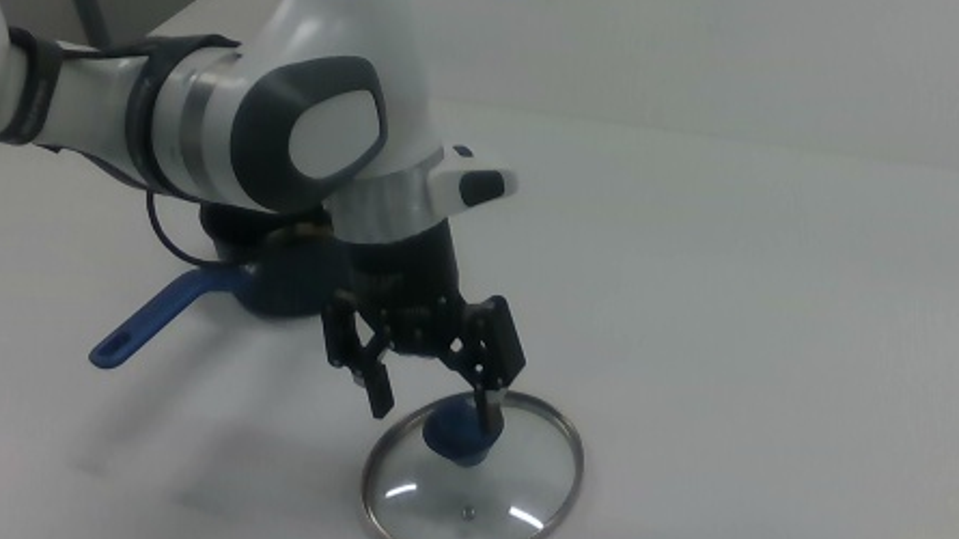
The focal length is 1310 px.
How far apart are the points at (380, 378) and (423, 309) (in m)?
0.095
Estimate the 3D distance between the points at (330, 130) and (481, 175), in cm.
13.7
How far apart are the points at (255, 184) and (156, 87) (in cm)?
9.4
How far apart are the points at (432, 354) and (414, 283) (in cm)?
6.4
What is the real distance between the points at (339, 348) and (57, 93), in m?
0.292
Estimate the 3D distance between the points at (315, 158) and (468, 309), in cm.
18.8
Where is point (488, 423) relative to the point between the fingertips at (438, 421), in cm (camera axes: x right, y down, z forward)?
3.7, -0.5, -3.5
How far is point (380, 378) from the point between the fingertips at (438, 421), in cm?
5.4
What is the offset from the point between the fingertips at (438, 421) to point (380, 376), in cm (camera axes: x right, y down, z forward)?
-4.4, -3.2, 0.8
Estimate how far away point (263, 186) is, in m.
0.754
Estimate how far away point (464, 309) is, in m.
0.901
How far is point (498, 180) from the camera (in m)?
0.878
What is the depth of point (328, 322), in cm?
94.7
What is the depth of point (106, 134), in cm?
79.9
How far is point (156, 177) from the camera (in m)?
0.804
